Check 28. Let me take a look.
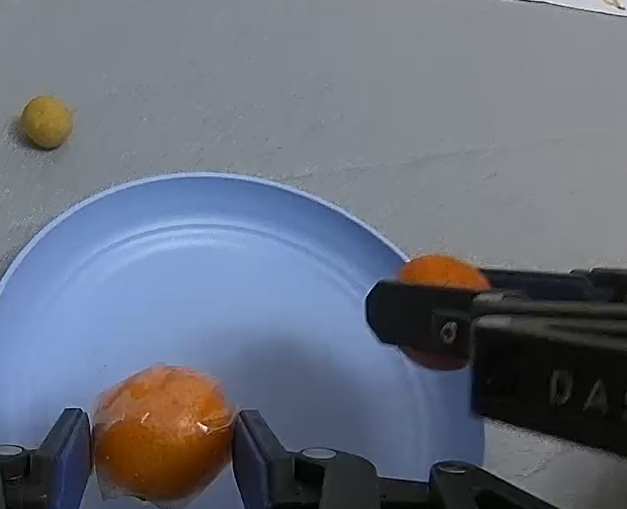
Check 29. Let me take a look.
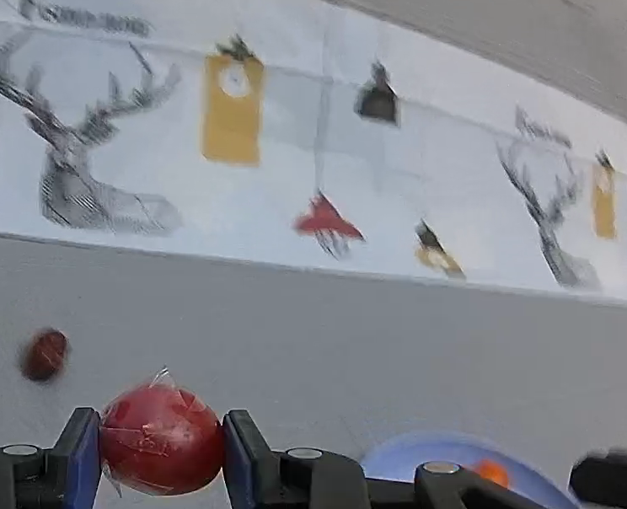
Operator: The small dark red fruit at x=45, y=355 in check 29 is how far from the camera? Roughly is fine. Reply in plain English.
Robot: 33 cm or so.
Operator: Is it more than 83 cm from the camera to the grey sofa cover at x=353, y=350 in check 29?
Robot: no
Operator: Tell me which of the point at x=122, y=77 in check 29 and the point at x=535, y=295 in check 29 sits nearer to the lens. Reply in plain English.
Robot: It's the point at x=122, y=77 in check 29.
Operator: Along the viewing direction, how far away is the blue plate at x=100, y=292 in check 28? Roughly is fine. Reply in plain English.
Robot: I'd say 24 cm.
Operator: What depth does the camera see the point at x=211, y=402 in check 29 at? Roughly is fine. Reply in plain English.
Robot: 38 cm or so.
